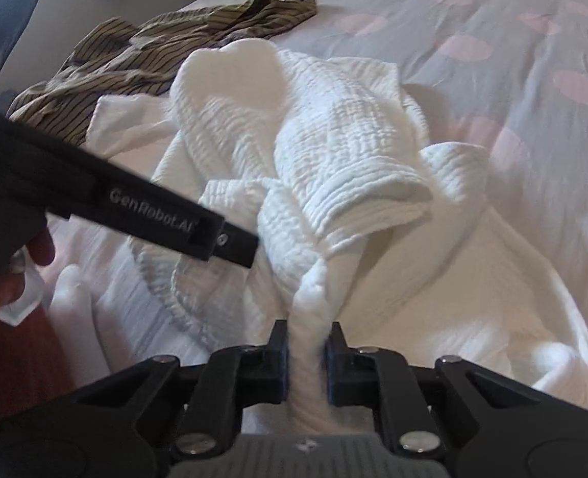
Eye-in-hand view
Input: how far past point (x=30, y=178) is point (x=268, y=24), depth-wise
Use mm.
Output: Approx. 397 millimeters
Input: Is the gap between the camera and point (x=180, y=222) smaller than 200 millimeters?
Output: Yes
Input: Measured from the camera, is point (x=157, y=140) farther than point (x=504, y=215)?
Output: Yes
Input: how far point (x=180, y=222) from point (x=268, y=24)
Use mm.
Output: Approx. 468 millimeters
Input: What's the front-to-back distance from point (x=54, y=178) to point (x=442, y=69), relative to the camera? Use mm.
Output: Approx. 273 millimeters
